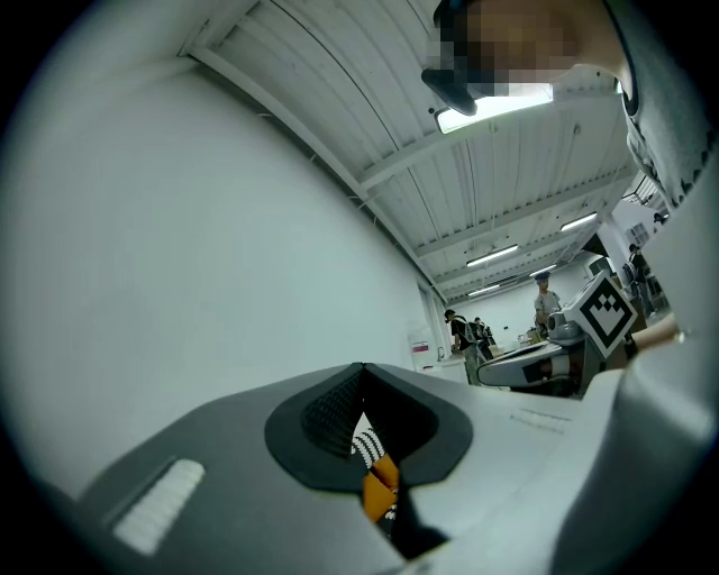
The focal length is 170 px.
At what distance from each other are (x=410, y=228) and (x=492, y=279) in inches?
154.97

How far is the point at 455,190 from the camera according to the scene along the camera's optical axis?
1.786m

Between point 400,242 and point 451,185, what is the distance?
100.4 cm

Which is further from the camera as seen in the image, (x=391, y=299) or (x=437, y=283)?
(x=437, y=283)

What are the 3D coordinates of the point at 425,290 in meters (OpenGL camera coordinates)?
(1.539, -0.093, -3.913)

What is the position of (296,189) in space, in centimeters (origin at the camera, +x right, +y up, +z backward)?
(-43.4, 65.4, -100.9)

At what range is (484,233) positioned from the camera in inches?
91.61

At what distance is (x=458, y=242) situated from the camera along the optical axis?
2535 millimetres

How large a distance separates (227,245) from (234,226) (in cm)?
10.1

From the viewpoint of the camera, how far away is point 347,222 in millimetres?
1487

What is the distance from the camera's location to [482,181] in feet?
5.343

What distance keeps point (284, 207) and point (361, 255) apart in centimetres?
78.0

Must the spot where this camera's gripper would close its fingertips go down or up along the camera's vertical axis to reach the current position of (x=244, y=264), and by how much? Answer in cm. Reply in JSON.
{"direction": "up", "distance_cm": 14.2}

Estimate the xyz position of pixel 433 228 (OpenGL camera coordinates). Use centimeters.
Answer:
(112.0, 90.1, -244.6)

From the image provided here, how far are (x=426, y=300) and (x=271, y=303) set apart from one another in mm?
3900

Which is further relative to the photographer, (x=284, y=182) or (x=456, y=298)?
(x=456, y=298)

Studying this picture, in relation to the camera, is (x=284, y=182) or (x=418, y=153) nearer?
(x=284, y=182)

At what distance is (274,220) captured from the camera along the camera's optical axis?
2.609 feet

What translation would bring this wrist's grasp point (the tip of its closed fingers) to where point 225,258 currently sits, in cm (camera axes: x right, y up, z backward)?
(-52.0, 15.8, -42.8)

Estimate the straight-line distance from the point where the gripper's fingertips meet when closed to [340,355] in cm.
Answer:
86.2

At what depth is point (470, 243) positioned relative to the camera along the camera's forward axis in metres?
2.872

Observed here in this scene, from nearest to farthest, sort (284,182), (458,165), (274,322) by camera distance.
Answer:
(274,322), (284,182), (458,165)

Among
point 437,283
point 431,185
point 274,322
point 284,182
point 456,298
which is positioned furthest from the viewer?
point 456,298

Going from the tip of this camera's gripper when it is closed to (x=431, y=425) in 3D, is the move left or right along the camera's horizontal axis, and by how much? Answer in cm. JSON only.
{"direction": "right", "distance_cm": 2.0}

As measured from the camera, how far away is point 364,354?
1.076 meters

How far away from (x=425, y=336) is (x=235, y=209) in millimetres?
1843

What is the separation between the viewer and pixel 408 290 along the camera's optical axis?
7.921 ft
